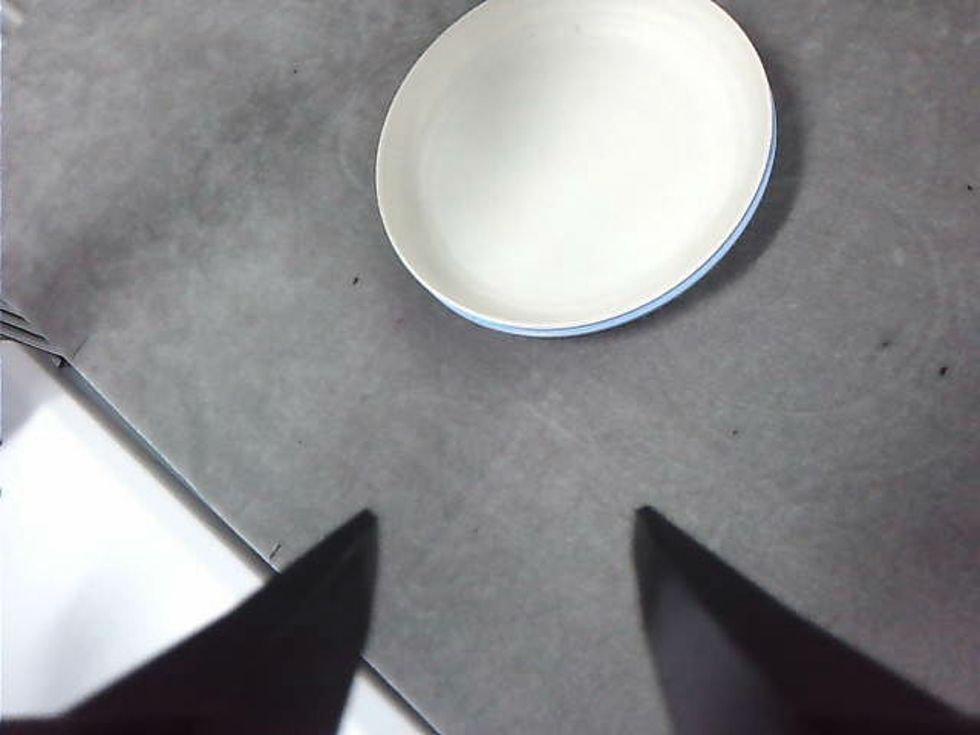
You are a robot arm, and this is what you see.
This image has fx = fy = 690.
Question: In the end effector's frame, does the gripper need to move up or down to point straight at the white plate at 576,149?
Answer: Up

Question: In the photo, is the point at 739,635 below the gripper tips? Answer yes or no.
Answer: Yes

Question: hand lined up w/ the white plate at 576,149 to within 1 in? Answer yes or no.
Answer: No

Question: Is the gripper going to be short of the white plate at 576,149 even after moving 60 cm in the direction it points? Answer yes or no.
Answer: No

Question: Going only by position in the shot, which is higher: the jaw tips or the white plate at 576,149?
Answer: The white plate at 576,149

